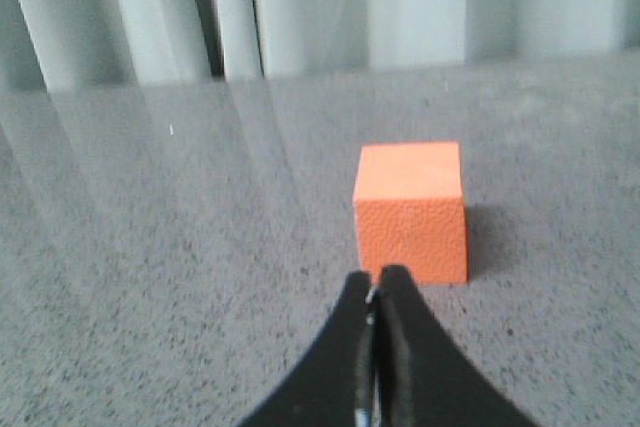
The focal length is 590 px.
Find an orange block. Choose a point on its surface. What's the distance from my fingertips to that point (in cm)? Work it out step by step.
Where the fingertips would meet: pixel (389, 314), depth ≈ 11.7 cm
Orange block: pixel (409, 201), depth ≈ 30.8 cm
Forward = object depth - fingertip depth = 30.8 - 11.7 = 19.1 cm
Right of the fingertips ≈ 1.5 cm
Down from the fingertips ≈ -0.6 cm
Distance = √(forward² + right² + down²) = √(19.1² + 1.5² + (-0.6)²) = 19.2 cm
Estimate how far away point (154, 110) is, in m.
0.613
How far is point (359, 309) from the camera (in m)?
0.094
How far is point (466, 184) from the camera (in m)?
0.429
